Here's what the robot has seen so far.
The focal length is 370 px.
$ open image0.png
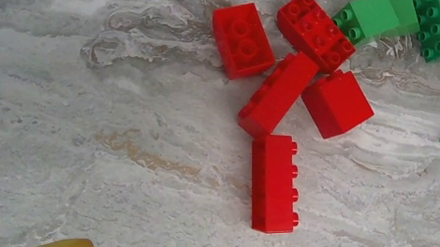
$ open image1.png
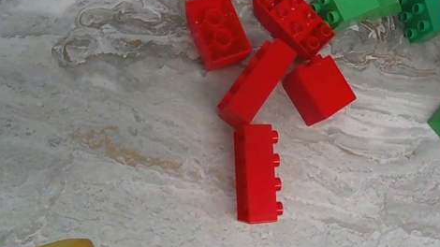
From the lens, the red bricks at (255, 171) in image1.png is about 9.3 inches away.
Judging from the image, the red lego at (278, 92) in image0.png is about 2.7 inches long.
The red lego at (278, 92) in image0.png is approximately 1.0 inches in width.
